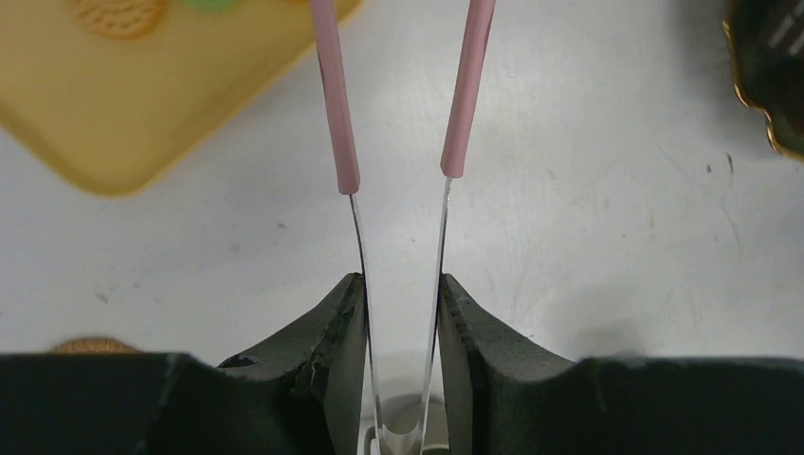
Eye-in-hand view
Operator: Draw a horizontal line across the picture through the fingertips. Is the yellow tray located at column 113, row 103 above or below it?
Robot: above
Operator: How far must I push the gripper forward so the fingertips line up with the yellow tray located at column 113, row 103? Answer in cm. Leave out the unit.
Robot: 12.2
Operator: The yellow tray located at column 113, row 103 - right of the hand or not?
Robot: no
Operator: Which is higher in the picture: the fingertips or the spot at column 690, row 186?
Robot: the spot at column 690, row 186
